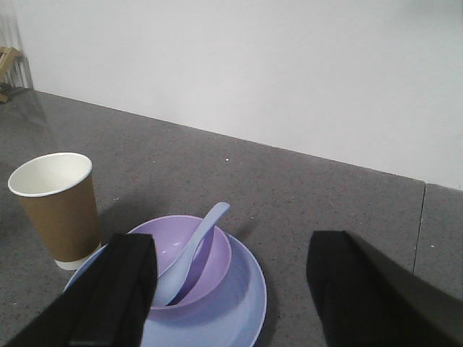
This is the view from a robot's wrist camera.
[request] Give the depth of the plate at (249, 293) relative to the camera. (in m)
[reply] 0.41 metres
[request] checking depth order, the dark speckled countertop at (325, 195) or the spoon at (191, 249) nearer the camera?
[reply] the spoon
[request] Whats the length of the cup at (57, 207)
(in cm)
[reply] 14 centimetres
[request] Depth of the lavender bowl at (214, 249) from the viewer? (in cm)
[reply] 44 centimetres
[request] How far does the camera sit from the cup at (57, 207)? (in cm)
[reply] 40 centimetres
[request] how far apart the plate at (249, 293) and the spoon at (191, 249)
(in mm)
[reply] 85 millimetres
